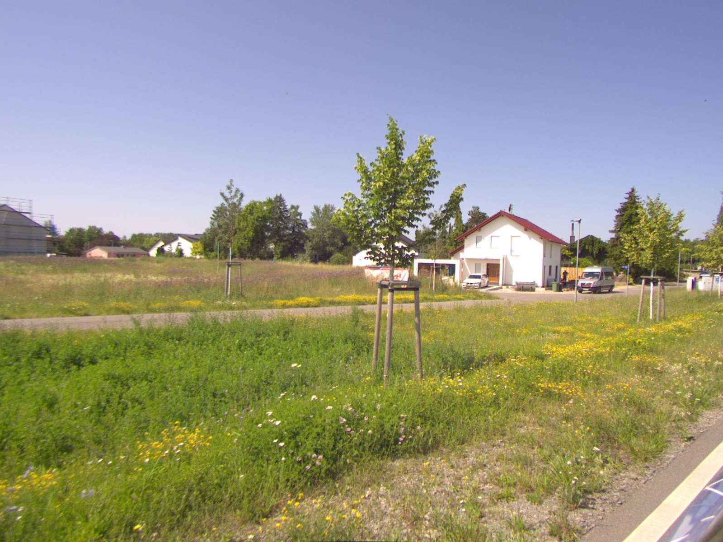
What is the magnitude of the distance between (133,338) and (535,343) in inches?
360

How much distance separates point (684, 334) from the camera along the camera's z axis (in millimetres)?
9408

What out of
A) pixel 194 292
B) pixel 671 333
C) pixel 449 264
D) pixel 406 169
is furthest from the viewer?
pixel 449 264

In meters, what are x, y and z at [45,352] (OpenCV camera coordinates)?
(-5.66, 1.41, 8.04)

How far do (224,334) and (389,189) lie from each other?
5.76m

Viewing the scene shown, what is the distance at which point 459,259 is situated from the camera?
173 feet

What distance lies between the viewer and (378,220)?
701 centimetres

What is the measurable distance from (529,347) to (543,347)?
354 millimetres

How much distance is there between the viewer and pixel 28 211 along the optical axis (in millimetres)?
70707

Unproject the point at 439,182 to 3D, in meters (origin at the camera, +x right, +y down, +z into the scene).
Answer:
(1.12, -1.22, 6.43)

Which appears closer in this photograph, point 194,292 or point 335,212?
point 335,212

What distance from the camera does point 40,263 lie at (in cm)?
4696

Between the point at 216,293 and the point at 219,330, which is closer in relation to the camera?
the point at 219,330

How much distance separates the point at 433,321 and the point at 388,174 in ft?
30.8

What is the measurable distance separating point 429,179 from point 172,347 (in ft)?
19.3

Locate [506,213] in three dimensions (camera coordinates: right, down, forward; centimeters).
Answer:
(1630, -620, 5030)

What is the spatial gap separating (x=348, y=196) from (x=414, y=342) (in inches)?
221

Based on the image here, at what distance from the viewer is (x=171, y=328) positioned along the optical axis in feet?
33.2

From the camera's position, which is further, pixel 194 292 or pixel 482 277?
pixel 482 277

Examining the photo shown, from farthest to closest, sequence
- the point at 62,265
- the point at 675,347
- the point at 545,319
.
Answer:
the point at 62,265 > the point at 545,319 > the point at 675,347

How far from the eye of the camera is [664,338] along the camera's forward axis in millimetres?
8595

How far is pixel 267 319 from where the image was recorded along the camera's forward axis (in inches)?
500

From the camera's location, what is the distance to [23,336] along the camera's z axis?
8847 millimetres
